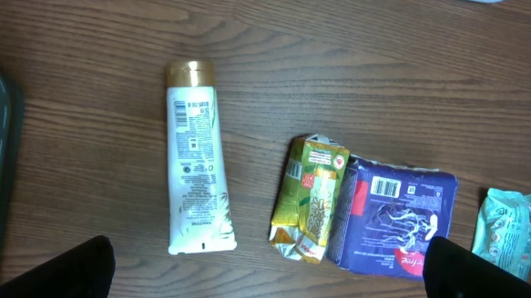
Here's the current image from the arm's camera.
[request] An arrow in the image starts at the pale green plastic pouch and ends at the purple Carefree pack. Ignoring vertical movement, which way does it point, left or right? Format: JSON
[reply] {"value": "left"}
[request] Of the two sideways gaps around the pale green plastic pouch, is the gap to the left border the smaller one? Format: JSON
[reply] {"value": "no"}
[request] Sideways bump of the purple Carefree pack with the gripper: trailing edge is right or left, camera view? Format: JSON
[reply] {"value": "left"}
